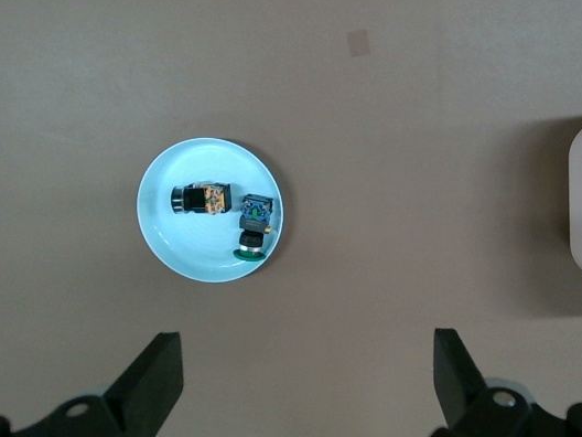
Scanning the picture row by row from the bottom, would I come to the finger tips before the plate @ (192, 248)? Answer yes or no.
Yes.
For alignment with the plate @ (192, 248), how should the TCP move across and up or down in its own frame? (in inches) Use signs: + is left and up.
7.0, -2.5
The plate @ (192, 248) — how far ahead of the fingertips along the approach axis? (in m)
0.384
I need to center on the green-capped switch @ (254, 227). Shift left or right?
left
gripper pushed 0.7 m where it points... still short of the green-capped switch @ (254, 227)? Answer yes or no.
No.
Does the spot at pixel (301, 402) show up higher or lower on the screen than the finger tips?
Lower.
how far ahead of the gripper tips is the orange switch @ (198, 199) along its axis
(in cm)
35.1
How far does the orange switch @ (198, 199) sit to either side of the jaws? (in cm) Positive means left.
15.7
